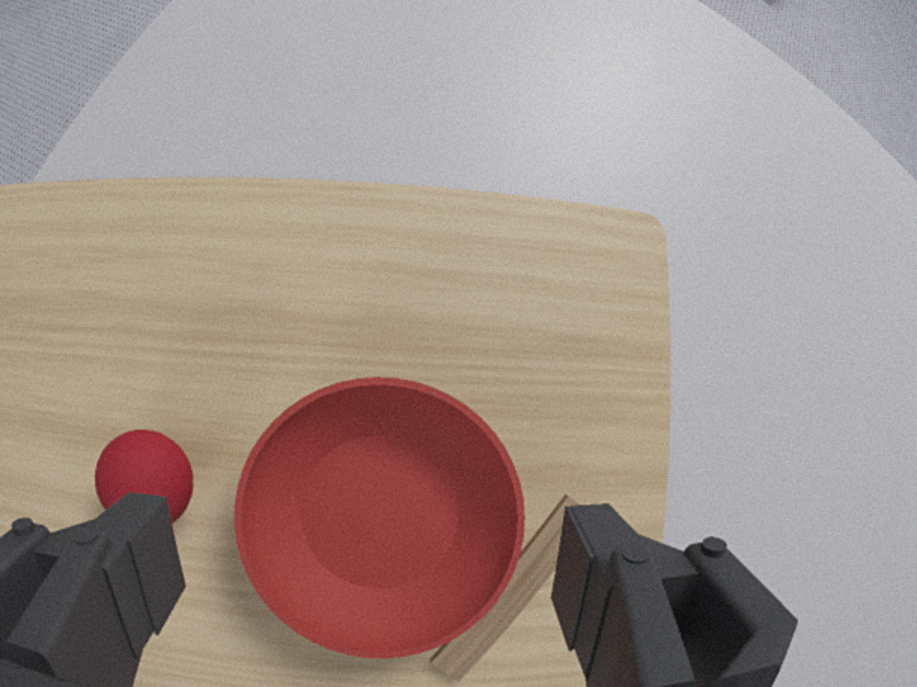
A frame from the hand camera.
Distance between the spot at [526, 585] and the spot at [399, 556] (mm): 58
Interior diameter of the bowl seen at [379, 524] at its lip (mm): 106
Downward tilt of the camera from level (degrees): 78
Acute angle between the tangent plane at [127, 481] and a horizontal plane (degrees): 8
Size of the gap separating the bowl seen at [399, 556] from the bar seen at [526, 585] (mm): 17
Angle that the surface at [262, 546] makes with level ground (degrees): 55
